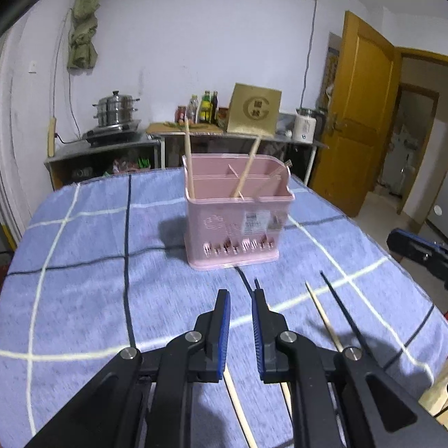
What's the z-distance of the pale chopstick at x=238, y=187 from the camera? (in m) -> 0.285 m
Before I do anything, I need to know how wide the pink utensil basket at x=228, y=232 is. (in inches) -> 5.4 in
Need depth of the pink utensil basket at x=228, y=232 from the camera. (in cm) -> 28.4 cm
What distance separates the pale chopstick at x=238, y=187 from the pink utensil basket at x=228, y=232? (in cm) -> 6.4 cm
